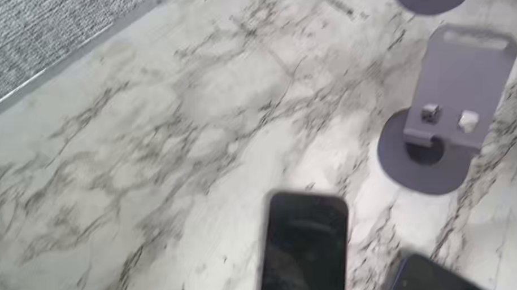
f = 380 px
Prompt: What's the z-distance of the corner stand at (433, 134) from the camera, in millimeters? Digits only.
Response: 296

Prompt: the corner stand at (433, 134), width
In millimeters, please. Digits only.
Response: 60

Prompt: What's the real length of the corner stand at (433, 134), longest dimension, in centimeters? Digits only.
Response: 13.4

